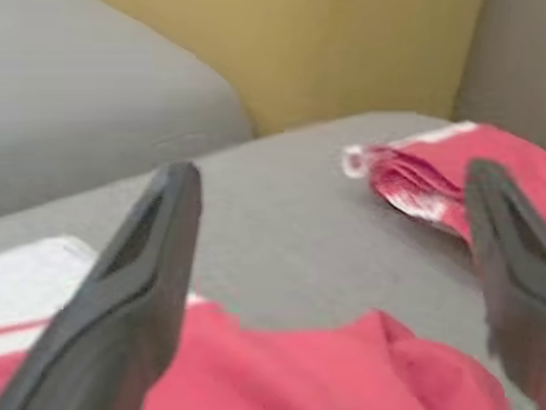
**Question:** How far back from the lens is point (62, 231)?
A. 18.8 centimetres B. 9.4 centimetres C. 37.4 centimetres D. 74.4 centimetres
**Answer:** C. 37.4 centimetres

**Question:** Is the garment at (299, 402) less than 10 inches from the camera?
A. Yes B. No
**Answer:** A. Yes

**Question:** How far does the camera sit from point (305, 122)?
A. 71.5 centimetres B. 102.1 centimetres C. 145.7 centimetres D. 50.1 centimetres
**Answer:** A. 71.5 centimetres

